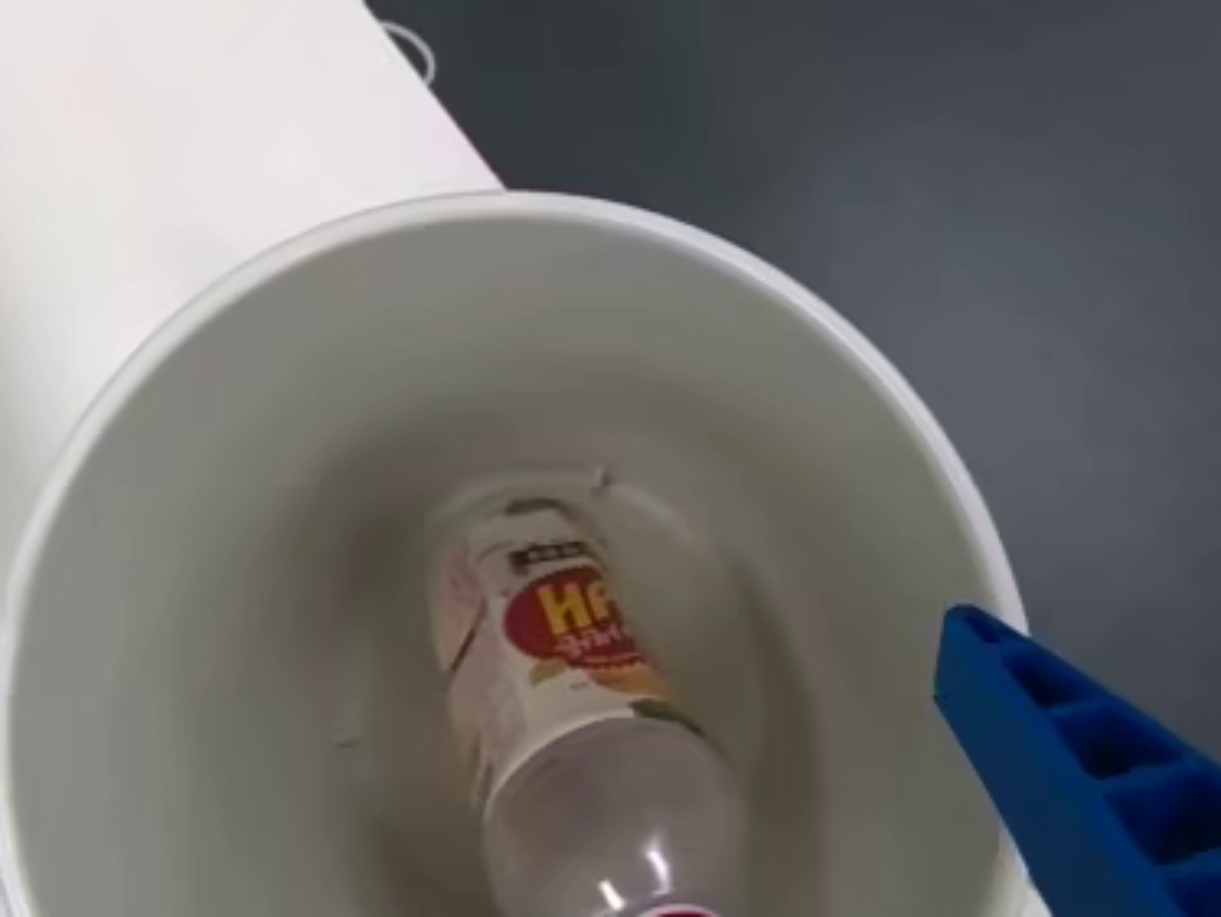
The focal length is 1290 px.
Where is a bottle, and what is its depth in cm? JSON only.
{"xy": [605, 823], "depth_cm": 28.7}
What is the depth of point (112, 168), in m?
0.555
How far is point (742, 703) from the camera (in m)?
0.421
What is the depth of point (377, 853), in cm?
42.3
